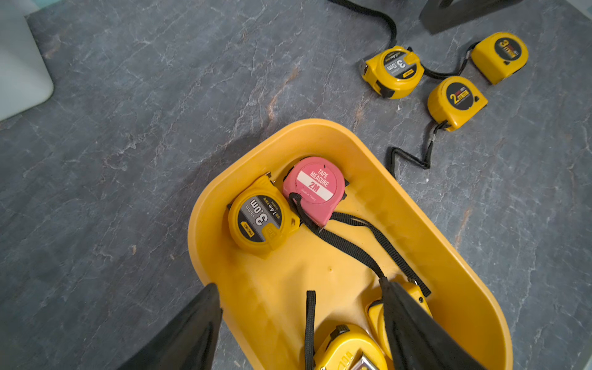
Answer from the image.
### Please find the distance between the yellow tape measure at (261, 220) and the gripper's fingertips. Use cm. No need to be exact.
10 cm.

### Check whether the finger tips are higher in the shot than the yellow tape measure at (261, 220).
No.

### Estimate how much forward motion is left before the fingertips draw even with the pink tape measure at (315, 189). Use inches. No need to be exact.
5 in.

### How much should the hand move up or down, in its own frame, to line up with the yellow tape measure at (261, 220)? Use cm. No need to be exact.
3 cm down.

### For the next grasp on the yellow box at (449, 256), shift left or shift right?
Right.

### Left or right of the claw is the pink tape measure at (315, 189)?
Right.

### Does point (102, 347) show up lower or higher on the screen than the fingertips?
Lower.

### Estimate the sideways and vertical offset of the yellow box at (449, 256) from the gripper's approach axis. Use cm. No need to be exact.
12 cm right, then 4 cm down.

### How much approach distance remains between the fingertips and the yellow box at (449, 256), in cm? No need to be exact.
6 cm.

